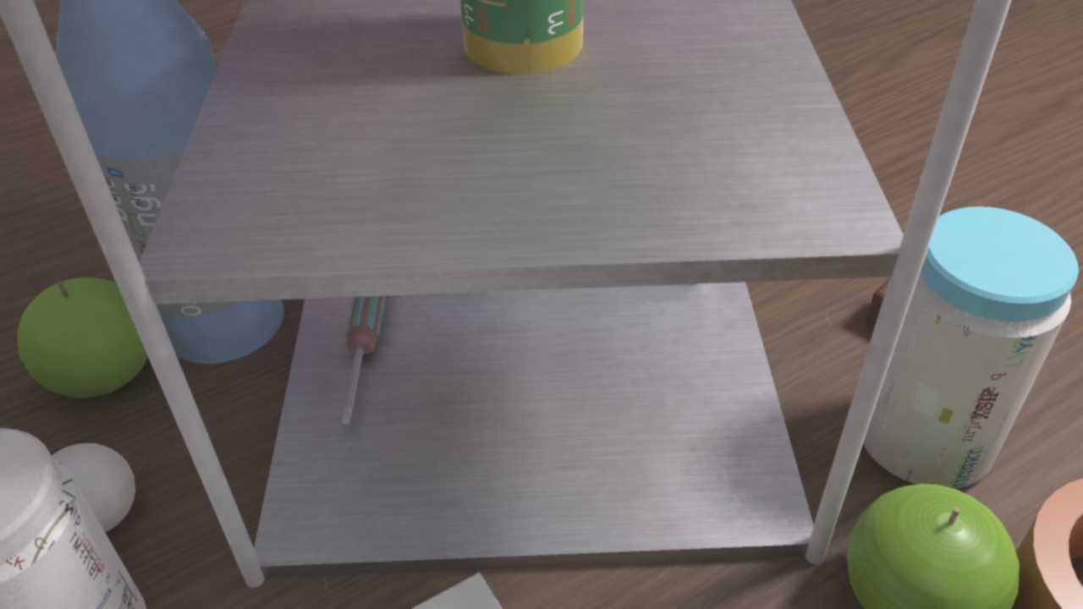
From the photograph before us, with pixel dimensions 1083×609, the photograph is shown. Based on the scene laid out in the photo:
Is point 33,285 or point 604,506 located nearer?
point 604,506

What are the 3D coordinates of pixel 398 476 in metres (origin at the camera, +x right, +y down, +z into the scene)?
(-0.076, 0.091, 0.513)

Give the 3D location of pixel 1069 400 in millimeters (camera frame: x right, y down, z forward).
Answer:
(302, 55, 558)

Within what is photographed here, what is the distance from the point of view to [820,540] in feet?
1.543

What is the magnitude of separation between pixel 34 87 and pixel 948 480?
0.448 metres

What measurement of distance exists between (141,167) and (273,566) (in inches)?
8.26

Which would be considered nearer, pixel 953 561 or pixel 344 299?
pixel 953 561

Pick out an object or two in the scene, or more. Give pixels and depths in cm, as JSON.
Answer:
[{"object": "jar", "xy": [970, 345], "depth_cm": 43.9}]

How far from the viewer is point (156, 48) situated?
46.3 cm

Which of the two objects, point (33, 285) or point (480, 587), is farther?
point (33, 285)

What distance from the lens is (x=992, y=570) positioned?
1.352 feet

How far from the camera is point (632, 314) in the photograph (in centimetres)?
59.9

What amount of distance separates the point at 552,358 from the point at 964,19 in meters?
0.570

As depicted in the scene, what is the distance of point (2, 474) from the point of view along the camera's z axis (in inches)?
14.92

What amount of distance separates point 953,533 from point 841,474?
0.052 metres

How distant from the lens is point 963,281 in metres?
0.428

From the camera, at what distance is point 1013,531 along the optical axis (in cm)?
49.5

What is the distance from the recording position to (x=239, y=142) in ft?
1.340
